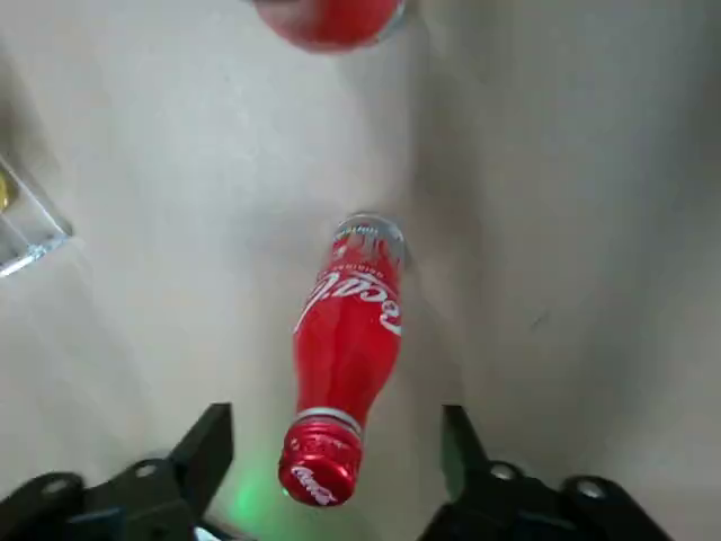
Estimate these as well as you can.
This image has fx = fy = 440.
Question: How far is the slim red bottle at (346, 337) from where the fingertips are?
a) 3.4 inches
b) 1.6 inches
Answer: b

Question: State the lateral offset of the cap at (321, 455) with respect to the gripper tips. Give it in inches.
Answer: Left by 0.2 inches.

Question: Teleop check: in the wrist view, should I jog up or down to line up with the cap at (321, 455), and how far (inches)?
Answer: Down by 0.3 inches.

